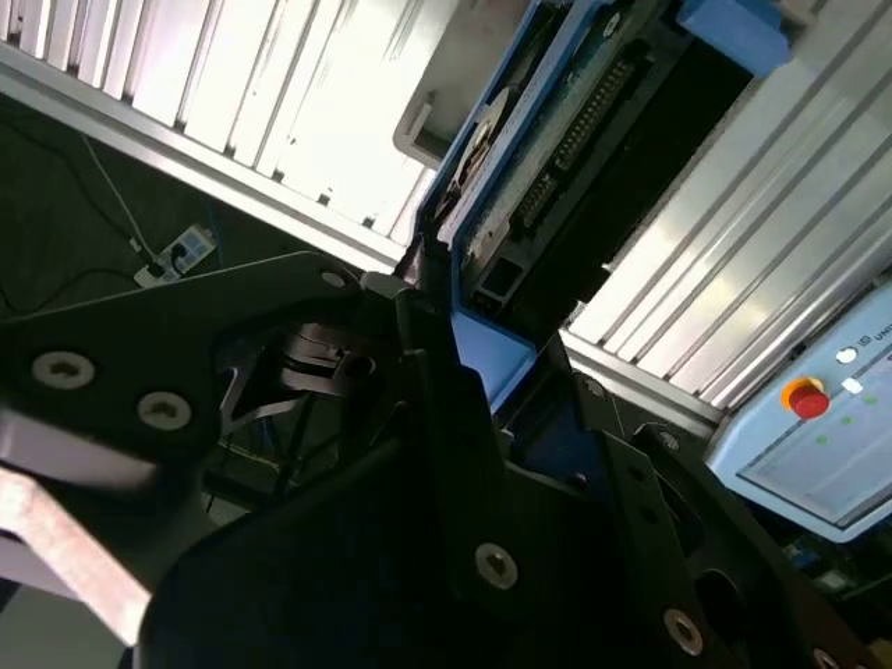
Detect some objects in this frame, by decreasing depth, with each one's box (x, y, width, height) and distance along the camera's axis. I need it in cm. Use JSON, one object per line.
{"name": "white power strip", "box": [134, 224, 82, 63], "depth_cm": 131.4}
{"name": "blue control panel", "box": [708, 286, 184, 256], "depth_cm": 54.8}

